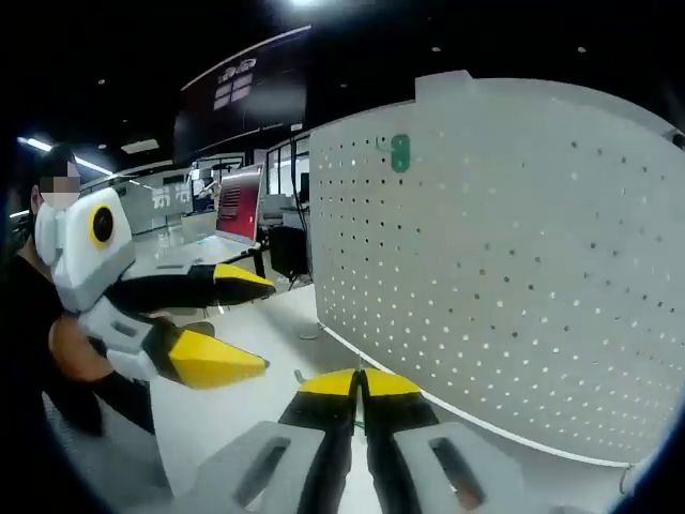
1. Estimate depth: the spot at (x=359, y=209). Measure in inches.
11.6
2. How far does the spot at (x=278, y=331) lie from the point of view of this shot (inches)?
17.0
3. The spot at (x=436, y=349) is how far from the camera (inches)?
9.9
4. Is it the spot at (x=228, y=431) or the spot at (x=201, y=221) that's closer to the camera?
spot at (x=228, y=431)
